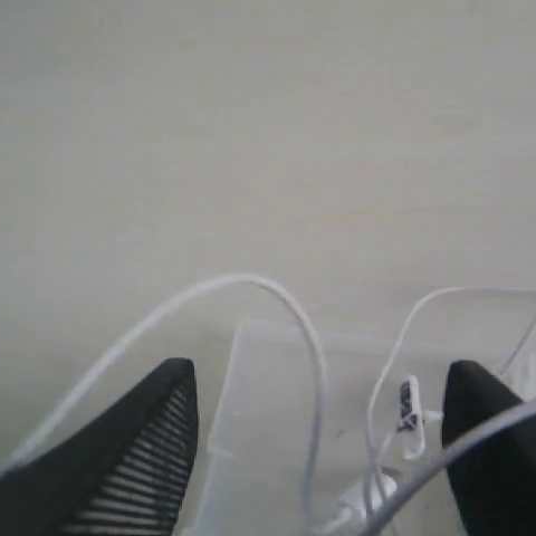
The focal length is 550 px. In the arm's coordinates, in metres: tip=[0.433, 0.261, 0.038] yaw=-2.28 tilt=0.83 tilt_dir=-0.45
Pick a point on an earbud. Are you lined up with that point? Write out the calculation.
Earbud: pixel (409, 415)
Spot straight below the gripper: (370, 431)
Offset right in the image ≈ 0.013 m
Offset up in the image ≈ 0.005 m
Image right, in the arm's axes = (cos(yaw), sin(yaw)) = (cos(-2.28), sin(-2.28)) = (-0.651, -0.759)
Image up, in the arm's axes = (-sin(yaw), cos(yaw)) = (0.759, -0.651)
Move = offset right · image right + offset up · image up = 0.013 · (-0.651, -0.759) + 0.005 · (0.759, -0.651) = (-0.005, -0.013) m
New position = tip + move = (0.433, 0.261) + (-0.005, -0.013) = (0.428, 0.248) m
Distance to move = √((-0.005)² + (-0.013)²) = 0.014 m
Lined up (within 0.02 m)? 0.014 < 0.02, so yes
